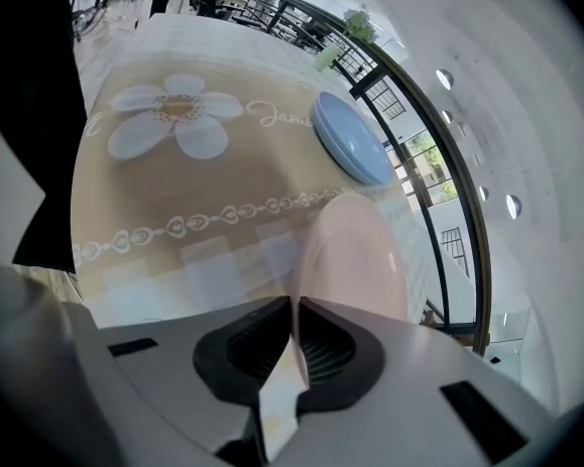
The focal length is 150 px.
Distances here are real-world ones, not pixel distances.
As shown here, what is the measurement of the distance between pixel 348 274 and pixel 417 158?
23.321ft

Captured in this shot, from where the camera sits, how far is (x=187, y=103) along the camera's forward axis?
136 mm

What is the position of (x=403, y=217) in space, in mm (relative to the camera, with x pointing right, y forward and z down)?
(370, 432, -49)

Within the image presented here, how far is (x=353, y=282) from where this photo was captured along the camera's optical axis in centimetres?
17.1

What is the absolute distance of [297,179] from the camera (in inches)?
8.16

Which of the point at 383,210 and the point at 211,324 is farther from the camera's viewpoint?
the point at 383,210

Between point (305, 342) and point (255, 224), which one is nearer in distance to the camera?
point (305, 342)

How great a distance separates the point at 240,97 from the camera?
0.18 m

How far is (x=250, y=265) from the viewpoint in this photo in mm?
148

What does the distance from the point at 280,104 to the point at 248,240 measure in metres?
0.26

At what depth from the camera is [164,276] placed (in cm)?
10.5

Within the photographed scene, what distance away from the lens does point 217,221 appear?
0.457 feet

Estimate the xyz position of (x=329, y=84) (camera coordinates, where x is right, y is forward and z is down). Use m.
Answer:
(0.137, 0.411, -0.556)

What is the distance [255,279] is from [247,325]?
3.00 inches

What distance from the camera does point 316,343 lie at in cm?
8.6

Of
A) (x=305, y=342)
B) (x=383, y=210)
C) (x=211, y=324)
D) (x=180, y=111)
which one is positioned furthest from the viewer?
(x=383, y=210)

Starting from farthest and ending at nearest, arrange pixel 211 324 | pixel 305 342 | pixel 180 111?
pixel 180 111, pixel 305 342, pixel 211 324

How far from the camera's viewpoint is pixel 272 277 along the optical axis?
0.515ft

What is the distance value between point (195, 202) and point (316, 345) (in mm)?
155

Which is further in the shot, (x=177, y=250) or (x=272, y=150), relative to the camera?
(x=272, y=150)

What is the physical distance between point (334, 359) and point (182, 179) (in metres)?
0.19

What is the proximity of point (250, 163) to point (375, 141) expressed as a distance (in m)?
0.38

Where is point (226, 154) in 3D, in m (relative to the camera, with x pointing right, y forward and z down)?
(-0.077, 0.157, -0.091)
